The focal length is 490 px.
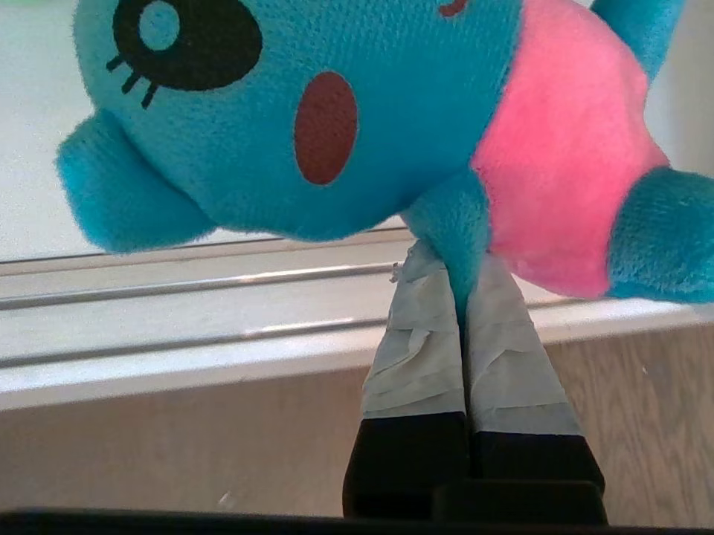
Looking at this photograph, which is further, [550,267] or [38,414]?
[38,414]

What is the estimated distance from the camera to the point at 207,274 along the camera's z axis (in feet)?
1.191

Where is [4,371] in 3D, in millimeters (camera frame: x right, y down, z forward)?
(-240, 72, 353)

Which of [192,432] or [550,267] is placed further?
[192,432]

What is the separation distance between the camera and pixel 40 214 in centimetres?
36.0

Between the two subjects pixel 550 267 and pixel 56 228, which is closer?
pixel 550 267

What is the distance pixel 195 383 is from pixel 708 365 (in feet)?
1.564

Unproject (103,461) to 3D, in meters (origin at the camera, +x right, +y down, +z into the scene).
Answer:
(-0.205, 0.159, 0.412)

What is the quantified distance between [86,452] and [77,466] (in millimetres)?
12

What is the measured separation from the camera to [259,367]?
36.7 cm

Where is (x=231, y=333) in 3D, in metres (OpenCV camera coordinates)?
(-0.090, 0.048, 0.360)

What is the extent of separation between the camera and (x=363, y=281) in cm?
36.6

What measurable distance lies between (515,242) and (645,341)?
0.404m

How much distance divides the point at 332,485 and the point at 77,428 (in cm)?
21.3

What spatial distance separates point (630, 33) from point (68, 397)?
44.0cm

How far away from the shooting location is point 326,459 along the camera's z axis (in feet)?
1.372

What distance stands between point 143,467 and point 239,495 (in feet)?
0.268

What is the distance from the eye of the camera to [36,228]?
359 mm

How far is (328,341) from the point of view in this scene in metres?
0.364

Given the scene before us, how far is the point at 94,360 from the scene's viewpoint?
1.169 feet

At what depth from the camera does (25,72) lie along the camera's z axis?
363mm
